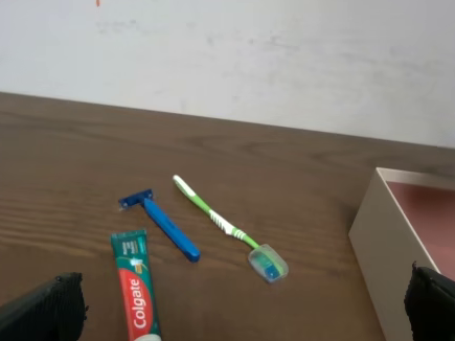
Of the two upright gridlines in a rule-of-thirds overlay, which one, left or right, is closer to the toothpaste tube? Answer: Left.
Seen from the camera, to align the gripper with the toothpaste tube, should I move the gripper right or left? Answer: Left.
